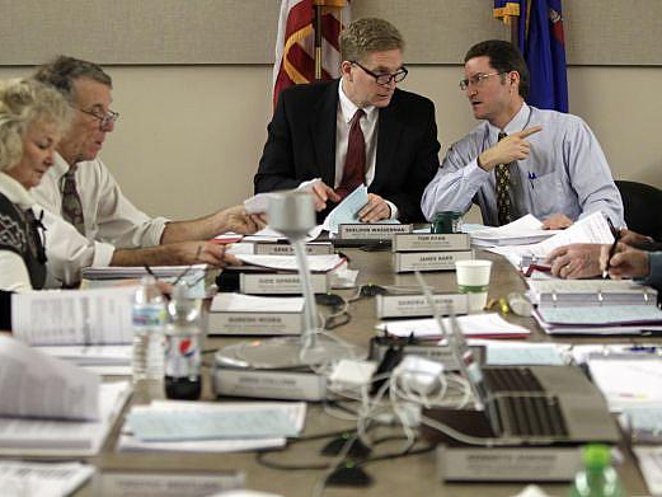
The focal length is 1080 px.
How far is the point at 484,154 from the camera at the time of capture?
422cm

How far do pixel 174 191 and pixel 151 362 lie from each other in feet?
12.1

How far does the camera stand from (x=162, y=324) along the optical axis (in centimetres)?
198

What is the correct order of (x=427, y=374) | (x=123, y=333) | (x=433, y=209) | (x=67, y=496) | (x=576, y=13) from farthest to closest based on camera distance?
(x=576, y=13) → (x=433, y=209) → (x=123, y=333) → (x=427, y=374) → (x=67, y=496)

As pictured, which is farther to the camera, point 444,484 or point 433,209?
point 433,209

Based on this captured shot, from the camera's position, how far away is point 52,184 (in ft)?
10.9

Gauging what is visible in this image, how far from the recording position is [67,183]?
11.6ft

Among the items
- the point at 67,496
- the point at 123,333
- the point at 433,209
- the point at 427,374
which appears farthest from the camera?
the point at 433,209

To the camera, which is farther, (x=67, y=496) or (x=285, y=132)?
(x=285, y=132)

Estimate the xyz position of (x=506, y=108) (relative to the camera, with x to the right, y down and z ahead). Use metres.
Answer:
(0.75, -0.59, 4.59)

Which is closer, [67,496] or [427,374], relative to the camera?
[67,496]

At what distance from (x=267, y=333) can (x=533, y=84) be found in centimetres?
339

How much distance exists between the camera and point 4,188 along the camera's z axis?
8.54ft

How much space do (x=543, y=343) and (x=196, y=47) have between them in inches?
141

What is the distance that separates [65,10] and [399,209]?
2.10 meters

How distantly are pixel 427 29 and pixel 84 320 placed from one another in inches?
141

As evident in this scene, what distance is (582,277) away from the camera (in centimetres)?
300

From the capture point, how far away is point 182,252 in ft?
10.4

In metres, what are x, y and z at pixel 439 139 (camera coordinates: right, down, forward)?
(0.55, -0.55, 5.47)

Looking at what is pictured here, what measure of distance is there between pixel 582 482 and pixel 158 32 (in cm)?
442

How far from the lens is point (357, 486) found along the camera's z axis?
1386 millimetres

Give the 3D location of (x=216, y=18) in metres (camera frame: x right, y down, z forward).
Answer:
(-0.57, -1.14, 5.34)

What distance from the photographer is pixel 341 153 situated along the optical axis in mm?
4566
